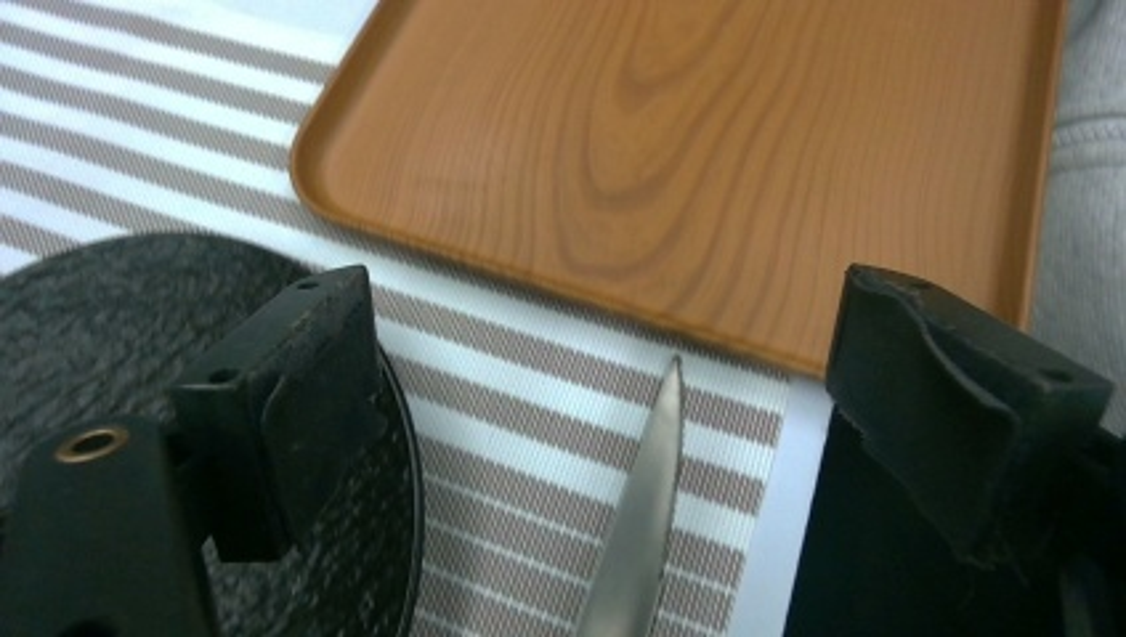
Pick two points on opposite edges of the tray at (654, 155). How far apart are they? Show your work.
Real span ≈ 27.3 cm
Edges: (296, 187), (1042, 187)
Span in pixels = 1042 − 296 = 746 px
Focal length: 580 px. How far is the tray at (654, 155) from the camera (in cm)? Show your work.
Distance = focal length × real span / span in pixels = 580 × 27.3 / 746 = 21.2 cm
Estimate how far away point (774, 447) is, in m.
0.19
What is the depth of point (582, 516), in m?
0.18
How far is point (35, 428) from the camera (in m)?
0.20
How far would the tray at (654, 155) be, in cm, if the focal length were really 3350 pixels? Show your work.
Distance = focal length × real span / span in pixels = 3350 × 27.3 / 746 = 122.6 cm
